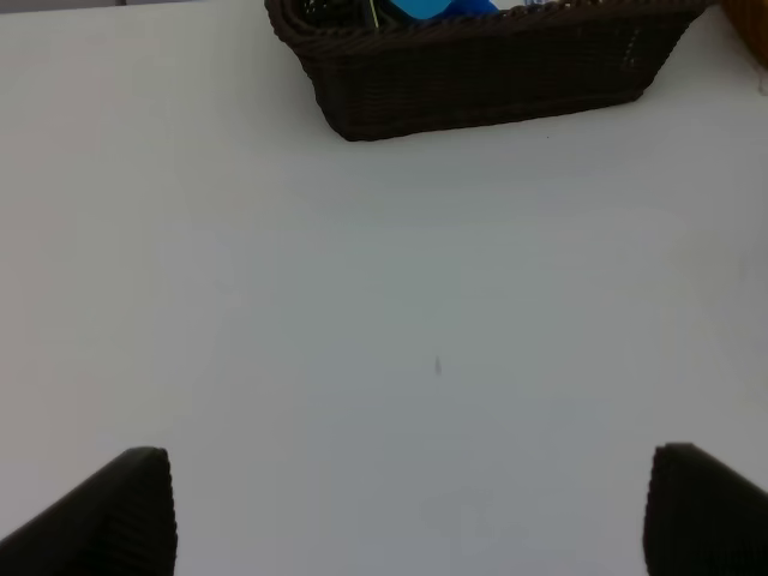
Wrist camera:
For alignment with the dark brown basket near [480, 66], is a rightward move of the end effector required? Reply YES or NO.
YES
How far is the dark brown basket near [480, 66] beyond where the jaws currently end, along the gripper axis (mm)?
400 mm
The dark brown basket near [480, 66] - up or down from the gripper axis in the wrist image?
Up
